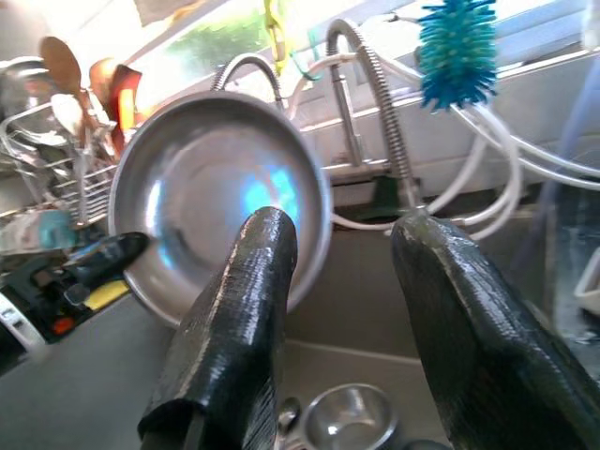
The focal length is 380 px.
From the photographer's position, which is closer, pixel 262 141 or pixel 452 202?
pixel 262 141

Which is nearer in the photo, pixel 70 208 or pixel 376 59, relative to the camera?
pixel 376 59

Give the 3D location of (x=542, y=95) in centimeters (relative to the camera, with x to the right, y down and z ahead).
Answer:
(24.9, -12.7, 37.2)

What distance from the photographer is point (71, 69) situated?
2.257 feet

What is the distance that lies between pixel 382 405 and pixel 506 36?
47.7cm

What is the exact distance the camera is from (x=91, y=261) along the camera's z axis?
28.0cm

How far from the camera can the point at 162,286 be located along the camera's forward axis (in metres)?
0.312

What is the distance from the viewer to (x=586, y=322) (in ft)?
0.726

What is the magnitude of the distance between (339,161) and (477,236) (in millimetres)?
248

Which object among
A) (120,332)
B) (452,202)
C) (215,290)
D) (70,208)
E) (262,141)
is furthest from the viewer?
(70,208)

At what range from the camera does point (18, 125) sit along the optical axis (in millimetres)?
706

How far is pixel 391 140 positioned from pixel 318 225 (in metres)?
0.111

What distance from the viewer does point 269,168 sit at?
1.028 ft

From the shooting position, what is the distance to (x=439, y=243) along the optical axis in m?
0.074

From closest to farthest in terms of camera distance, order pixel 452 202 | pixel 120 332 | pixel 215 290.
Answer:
pixel 215 290 < pixel 452 202 < pixel 120 332

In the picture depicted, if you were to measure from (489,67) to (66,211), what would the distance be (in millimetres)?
781

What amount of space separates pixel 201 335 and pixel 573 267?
11.98 inches

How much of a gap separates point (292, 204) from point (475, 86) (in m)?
0.164

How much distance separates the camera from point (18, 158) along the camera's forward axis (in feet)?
2.412

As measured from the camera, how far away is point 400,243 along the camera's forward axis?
91mm

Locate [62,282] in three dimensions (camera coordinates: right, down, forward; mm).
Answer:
(-167, 44, 264)

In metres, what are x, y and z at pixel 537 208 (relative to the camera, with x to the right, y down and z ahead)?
(0.238, -0.012, 0.363)

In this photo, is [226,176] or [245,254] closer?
[245,254]
